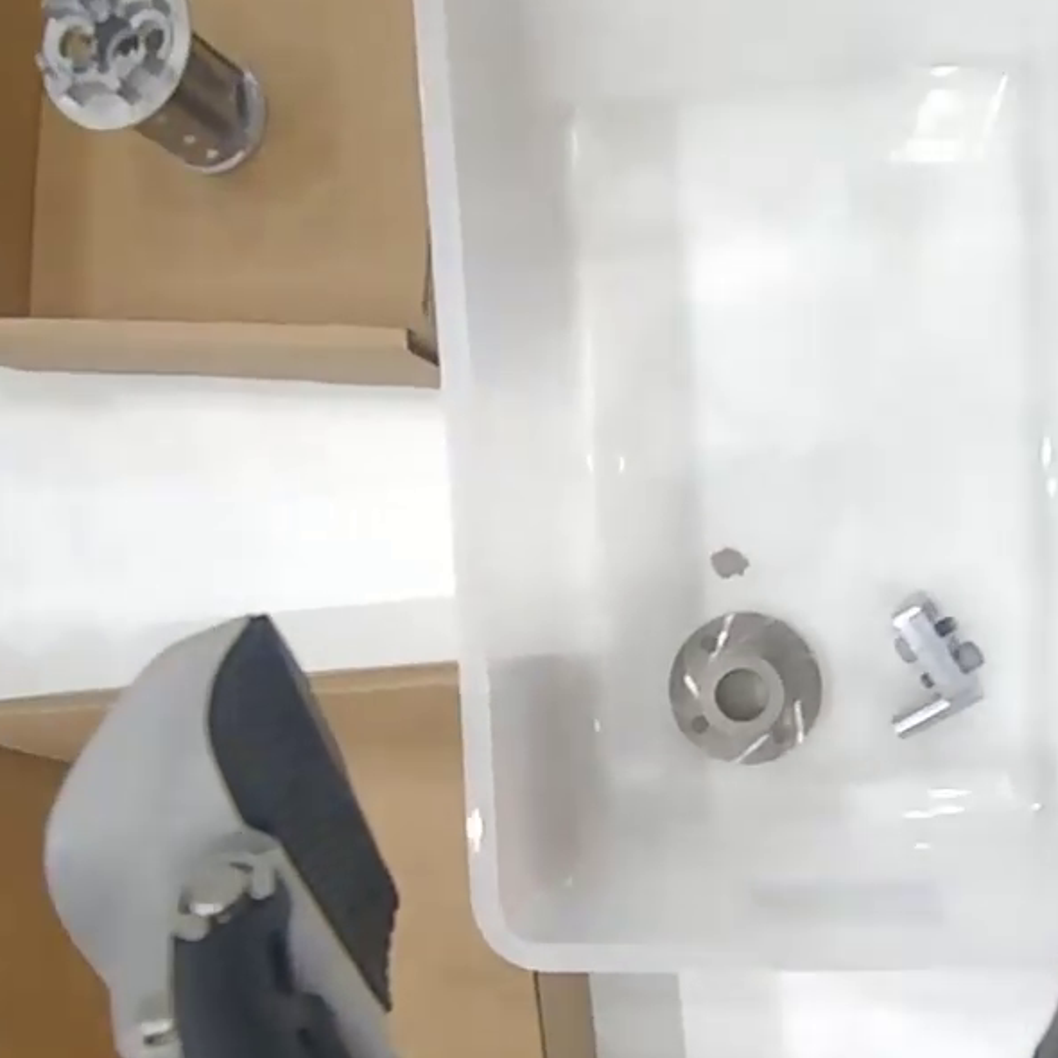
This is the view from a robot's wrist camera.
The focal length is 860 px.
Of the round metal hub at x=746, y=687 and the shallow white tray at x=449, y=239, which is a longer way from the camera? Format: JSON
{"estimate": "round metal hub"}
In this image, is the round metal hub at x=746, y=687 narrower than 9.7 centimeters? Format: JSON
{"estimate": true}
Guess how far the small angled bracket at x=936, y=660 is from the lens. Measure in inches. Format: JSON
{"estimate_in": 12.0}
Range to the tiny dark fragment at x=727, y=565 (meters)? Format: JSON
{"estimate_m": 0.314}
